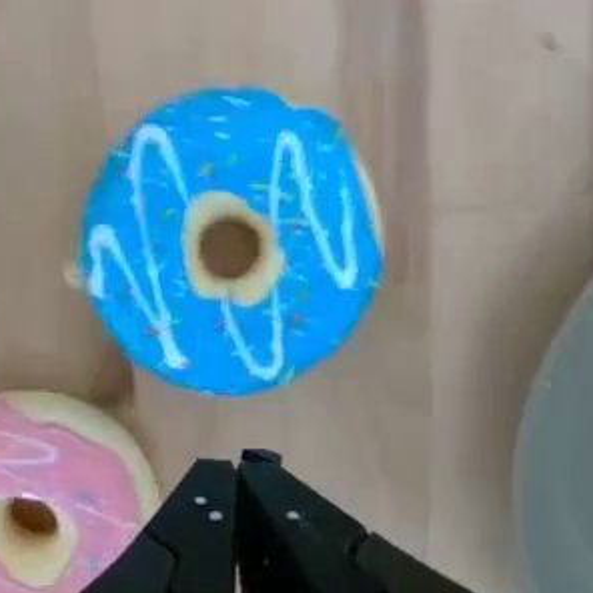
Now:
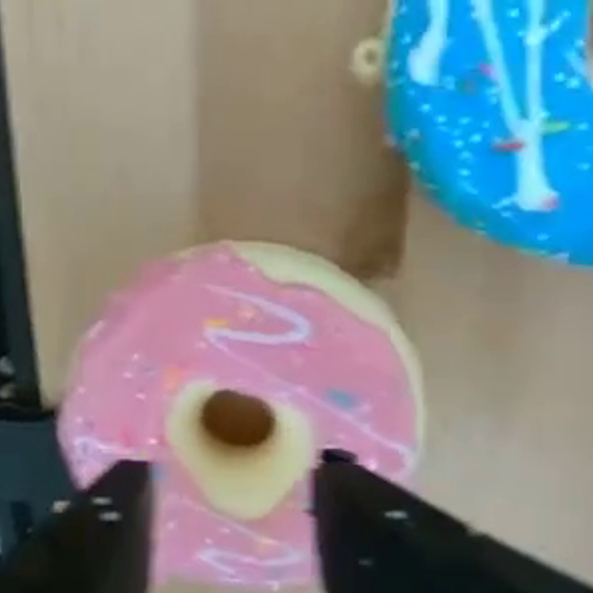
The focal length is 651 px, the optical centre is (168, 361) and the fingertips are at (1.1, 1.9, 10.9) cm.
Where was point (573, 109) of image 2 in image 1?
[184, 309]
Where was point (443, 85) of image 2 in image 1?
[108, 299]
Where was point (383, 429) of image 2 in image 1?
[117, 515]
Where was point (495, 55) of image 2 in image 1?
[132, 282]
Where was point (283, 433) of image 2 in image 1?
[60, 523]
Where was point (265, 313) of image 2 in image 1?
[27, 445]
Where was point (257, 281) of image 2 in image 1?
[21, 422]
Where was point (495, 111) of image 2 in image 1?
[140, 313]
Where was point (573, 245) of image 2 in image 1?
[212, 385]
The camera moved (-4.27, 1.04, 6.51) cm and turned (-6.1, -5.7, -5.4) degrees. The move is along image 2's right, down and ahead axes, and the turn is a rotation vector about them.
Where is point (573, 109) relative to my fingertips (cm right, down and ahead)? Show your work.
Match in image 1: (184, 309)
Lens distortion: small
With the camera's turn undone = (184, 309) rotated by (6.1, 5.7, 5.4) degrees = (258, 243)
Disparity in x = 258 - 573 = -315 px
Pixels from centre = 258 - 168 = 90 px
Depth = (focal length * move right - pixels from centre * move ahead) / disparity = (651 * (-4.27) - 90 * 6.51) / (-315) = (-2779.77 - 585.9) / (-315) = -3365.67 / (-315) = 10.7 cm
Right of the camera = (x - centre x) * depth / focal length = (573 - 168) * 10.7 / 651 = 6.7 cm
Down from the camera = (y - centre y) * depth / focal length = (109 - 361) * 10.7 / 651 = -4.1 cm
Offset = (right, down, depth) - fingertips = (6.7, -4.1, 10.7) - (1.1, 1.9, 10.9) = (5.6, -6.0, -0.2) cm
Between the fingers? no
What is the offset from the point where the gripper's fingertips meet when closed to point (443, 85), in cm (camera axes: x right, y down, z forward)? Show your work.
Match in image 1: (108, 299)
Lens distortion: small
With the camera's turn undone = (108, 299) rotated by (6.1, 5.7, 5.4) degrees = (182, 226)
Disparity in x = 182 - 443 = -261 px
Pixels from centre = 182 - 168 = 14 px
Depth = (focal length * move right - pixels from centre * move ahead) / disparity = (651 * (-4.27) - 14 * 6.51) / (-261) = (-2779.77 - 91.14) / (-261) = -2870.91 / (-261) = 11.0 cm
Right of the camera = (x - centre x) * depth / focal length = (443 - 168) * 11.0 / 651 = 4.6 cm
Down from the camera = (y - centre y) * depth / focal length = (85 - 361) * 11.0 / 651 = -4.7 cm
Offset = (right, down, depth) - fingertips = (4.6, -4.7, 11.0) - (1.1, 1.9, 10.9) = (3.5, -6.6, 0.1) cm
Between the fingers? no
